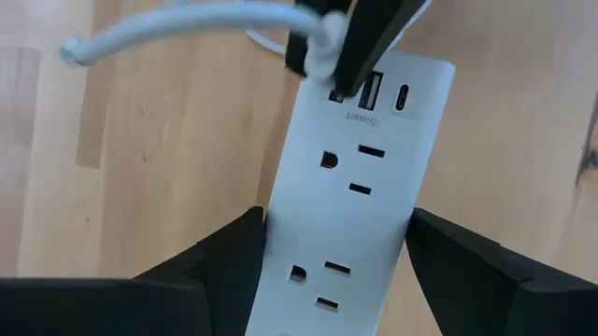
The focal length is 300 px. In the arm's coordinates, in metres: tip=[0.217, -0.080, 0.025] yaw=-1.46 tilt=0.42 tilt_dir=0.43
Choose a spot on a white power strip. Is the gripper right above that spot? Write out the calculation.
White power strip: pixel (341, 202)
Spot straight below the gripper: (329, 224)
Offset right in the picture: about 0.004 m
Offset up in the picture: about 0.009 m
Picture right, in the arm's axes = (cos(yaw), sin(yaw)) = (cos(-1.46), sin(-1.46)) = (0.111, -0.994)
Picture up, in the arm's axes = (-sin(yaw), cos(yaw)) = (0.994, 0.111)
Move = offset right * picture right + offset up * picture up = 0.004 * (0.111, -0.994) + 0.009 * (0.994, 0.111) = (0.009, -0.003) m
Goal = tip + move = (0.217, -0.080) + (0.009, -0.003) = (0.226, -0.083) m
Distance to move = sqrt(0.009^2 + (-0.003)^2) = 0.009 m
Lined up (within 0.02 m)? 0.009 < 0.02, so yes
